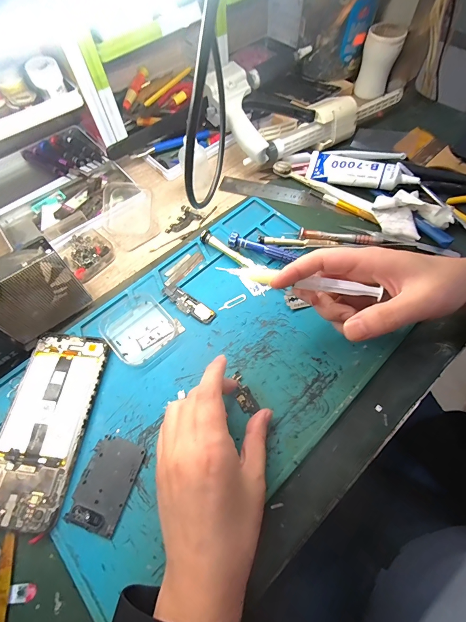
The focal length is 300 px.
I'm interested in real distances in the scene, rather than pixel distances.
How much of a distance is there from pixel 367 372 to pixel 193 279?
0.206m

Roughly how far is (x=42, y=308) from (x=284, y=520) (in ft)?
0.951

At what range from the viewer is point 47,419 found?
0.872 feet

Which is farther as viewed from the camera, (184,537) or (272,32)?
(272,32)

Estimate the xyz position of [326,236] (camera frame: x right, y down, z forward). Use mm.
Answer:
(108, -86, 348)

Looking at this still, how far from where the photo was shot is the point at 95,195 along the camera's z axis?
40.9 cm

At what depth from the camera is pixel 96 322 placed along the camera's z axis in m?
0.318

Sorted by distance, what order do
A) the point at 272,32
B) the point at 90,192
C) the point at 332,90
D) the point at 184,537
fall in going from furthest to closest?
the point at 272,32 → the point at 332,90 → the point at 90,192 → the point at 184,537

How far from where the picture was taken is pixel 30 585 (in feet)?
0.733

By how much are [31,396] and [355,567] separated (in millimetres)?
425

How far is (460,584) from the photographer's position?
0.283 meters

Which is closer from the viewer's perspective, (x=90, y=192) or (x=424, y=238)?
(x=424, y=238)

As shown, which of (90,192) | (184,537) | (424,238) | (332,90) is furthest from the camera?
(332,90)

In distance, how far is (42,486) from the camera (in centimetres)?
24.3

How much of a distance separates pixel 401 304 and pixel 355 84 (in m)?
0.488

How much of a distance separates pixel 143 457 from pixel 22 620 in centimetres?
12.7

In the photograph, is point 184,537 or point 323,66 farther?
point 323,66

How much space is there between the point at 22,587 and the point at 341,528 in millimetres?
362

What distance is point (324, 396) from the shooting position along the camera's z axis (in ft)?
0.910

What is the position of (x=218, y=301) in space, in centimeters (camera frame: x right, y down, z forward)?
(-1.6, -1.0, 32.9)

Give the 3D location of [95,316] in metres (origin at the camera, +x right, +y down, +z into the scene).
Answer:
(-0.148, 0.006, 0.322)

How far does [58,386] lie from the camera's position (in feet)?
0.913

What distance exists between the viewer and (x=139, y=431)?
27.0cm
